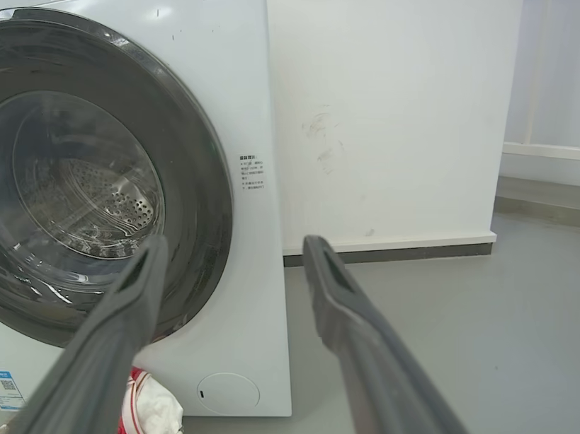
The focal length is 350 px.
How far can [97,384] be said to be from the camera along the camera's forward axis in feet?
0.200

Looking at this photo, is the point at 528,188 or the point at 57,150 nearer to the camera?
the point at 57,150

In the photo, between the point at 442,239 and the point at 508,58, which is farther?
the point at 442,239

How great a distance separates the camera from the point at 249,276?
1.709 feet

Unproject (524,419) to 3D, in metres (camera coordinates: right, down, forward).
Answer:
(0.416, 0.363, 0.672)

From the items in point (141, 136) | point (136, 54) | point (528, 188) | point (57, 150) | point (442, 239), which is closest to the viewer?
point (136, 54)

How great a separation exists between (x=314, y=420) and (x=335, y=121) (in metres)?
0.762

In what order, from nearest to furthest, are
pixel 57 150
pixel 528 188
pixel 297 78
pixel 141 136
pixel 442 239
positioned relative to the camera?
pixel 141 136
pixel 57 150
pixel 297 78
pixel 442 239
pixel 528 188

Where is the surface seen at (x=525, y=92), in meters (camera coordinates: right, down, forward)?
(0.855, -0.456, 1.426)

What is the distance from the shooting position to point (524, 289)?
1.041 m

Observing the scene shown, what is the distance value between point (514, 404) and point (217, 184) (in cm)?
69.7

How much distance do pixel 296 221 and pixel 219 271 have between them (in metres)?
0.699

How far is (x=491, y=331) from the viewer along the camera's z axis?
0.893m

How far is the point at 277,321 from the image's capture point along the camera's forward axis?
55.6 centimetres

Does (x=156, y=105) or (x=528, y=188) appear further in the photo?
(x=528, y=188)

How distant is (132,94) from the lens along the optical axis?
15.12 inches

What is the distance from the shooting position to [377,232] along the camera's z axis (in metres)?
1.174

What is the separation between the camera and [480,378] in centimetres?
76.2

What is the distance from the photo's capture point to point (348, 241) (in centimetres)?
118.2

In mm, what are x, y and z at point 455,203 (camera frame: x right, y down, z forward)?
(493, -39, 1153)

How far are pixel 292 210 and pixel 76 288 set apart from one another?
727mm

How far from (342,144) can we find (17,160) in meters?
0.825

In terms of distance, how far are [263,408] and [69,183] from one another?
522 millimetres
